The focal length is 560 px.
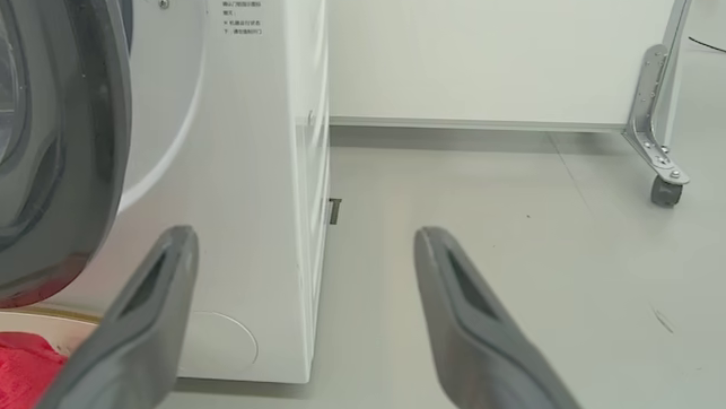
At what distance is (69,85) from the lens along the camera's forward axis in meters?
0.30

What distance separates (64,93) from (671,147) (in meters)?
1.20

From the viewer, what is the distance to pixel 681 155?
3.872ft

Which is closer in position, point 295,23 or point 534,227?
point 295,23

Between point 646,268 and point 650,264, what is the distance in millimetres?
11

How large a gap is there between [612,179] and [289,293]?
774 millimetres

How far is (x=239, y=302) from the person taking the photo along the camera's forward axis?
0.55m

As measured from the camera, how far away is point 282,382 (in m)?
0.62

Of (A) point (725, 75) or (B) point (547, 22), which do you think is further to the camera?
(A) point (725, 75)

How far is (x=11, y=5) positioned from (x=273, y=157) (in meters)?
0.23

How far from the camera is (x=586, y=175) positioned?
1109 millimetres

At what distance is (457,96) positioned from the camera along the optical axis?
1100mm

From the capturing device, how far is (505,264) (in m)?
0.86

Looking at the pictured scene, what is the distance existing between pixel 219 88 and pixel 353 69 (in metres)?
0.67

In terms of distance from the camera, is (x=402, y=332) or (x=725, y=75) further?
(x=725, y=75)

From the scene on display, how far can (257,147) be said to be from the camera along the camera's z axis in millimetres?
464

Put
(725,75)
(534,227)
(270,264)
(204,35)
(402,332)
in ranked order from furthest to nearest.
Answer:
(725,75) → (534,227) → (402,332) → (270,264) → (204,35)

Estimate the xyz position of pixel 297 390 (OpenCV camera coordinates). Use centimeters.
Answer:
(-7.8, 22.3, 64.5)

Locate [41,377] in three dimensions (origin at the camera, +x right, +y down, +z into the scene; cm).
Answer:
(-27.8, 15.0, 43.4)

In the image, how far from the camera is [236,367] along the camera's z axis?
23.73 inches

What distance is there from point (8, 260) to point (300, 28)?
0.989 feet

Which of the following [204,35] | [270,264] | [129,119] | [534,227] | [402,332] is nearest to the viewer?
[129,119]

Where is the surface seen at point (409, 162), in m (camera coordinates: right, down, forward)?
(0.090, -0.085, 1.154)
